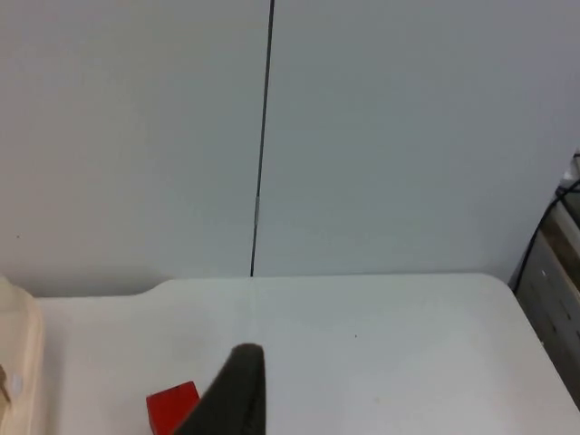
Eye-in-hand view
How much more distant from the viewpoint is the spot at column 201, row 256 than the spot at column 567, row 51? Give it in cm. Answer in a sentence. From the viewpoint, the spot at column 201, row 256 is farther than the spot at column 567, row 51 by approximately 14 centimeters.
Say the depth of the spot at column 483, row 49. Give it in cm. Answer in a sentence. Relative to the camera, the spot at column 483, row 49 sits at a depth of 57 centimeters.
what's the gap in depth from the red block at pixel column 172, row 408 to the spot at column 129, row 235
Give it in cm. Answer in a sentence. Measured from the camera, the spot at column 129, row 235 sits behind the red block at pixel column 172, row 408 by 14 centimeters.
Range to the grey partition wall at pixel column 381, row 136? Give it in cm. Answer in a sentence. The grey partition wall at pixel column 381, row 136 lies at roughly 63 centimeters from the camera.
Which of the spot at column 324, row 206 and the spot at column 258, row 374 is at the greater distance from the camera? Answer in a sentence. When the spot at column 324, row 206 and the spot at column 258, row 374 are compared by camera distance, the farther is the spot at column 324, row 206.
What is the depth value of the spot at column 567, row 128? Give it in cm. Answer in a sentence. The range from the camera to the spot at column 567, row 128 is 66 centimeters.
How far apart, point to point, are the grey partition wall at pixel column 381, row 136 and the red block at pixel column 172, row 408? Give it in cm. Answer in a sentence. Between the grey partition wall at pixel column 381, row 136 and the red block at pixel column 172, row 408, the distance is 37 centimeters.
